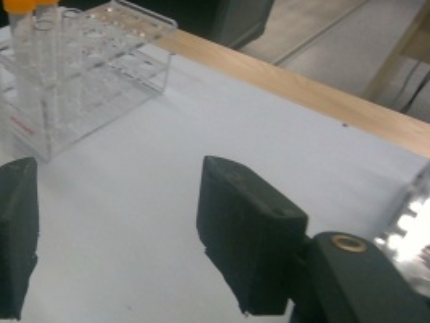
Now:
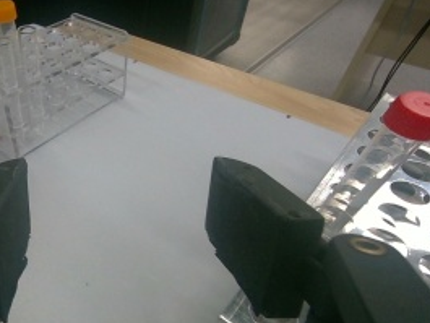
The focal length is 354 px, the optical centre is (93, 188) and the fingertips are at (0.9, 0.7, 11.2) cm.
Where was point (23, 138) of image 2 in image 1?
[56, 135]
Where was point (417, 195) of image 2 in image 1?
out of view
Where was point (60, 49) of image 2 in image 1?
[102, 37]
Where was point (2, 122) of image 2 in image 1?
[35, 116]
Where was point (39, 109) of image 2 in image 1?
[76, 104]
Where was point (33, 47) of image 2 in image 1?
[74, 34]
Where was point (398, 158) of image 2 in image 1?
out of view
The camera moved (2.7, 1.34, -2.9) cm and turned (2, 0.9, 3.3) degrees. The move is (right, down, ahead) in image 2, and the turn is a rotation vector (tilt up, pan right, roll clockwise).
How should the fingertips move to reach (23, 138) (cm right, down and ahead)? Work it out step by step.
In image 1: (56, 135)
Lens distortion: small
Without the rotation = (56, 135) rotated by (-2, -0.9, -3.3) degrees = (48, 150)
Shift in x = 48 - 23 = 25 px
Pixels from centre = 48 - 93 = -45 px
Depth = (focal length * move right - pixels from centre * move ahead) / shift = (354 * 2.7 - (-45) * (-2.9)) / 25 = (955.8 - 130.5) / 25 = 825.3 / 25 = 33.0 cm
Right of the camera = (x - centre x) * depth / focal length = (23 - 93) * 33.0 / 354 = -6.5 cm
Down from the camera = (y - centre y) * depth / focal length = (138 - 188) * 33.0 / 354 = -4.7 cm
From the fingertips = (right, down, depth) - fingertips = (-6.5, -4.7, 33.0) - (0.9, 0.7, 11.2) = (-7.4, -5.4, 21.8) cm
Between the fingers? no
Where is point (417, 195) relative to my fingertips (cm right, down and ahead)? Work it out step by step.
In image 1: out of view, so can't triangulate
Depth by eye ~ 19.1 cm
Right of the camera ~ 17.7 cm
Down from the camera ~ 0.4 cm
From the fingertips = (right, down, depth) - fingertips = (17.7, 0.4, 19.1) - (0.9, 0.7, 11.2) = (16.8, -0.3, 7.9) cm
Between the fingers? no
